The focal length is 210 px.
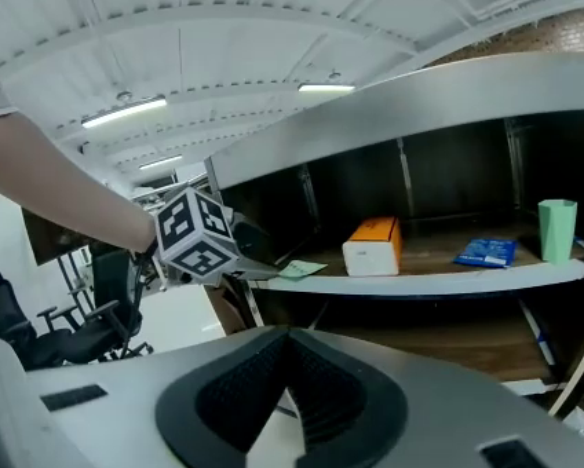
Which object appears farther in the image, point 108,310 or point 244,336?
point 108,310

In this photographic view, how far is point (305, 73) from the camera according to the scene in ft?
10.01

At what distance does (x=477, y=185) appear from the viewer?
1.647 ft

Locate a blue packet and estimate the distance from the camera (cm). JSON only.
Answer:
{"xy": [486, 249], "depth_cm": 29.7}

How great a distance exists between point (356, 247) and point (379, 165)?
417 mm

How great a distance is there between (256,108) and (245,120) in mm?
497

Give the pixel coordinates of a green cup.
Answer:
[557,229]

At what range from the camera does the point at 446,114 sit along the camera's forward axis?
19.4 centimetres

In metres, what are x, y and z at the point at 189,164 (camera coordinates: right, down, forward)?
(-2.774, -1.864, 5.133)

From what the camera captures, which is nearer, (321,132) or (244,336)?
(244,336)

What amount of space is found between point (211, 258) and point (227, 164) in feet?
0.77

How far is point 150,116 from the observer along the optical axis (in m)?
2.98

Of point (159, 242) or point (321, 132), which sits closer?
point (159, 242)

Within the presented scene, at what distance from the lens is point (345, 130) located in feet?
0.86

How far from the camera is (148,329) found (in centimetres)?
174.7

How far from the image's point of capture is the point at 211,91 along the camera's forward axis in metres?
2.83

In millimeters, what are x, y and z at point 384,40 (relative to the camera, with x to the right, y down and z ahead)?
(1348, -2795, 2186)

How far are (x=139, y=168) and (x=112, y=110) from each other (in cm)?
303.8

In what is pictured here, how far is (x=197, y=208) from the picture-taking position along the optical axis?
208mm
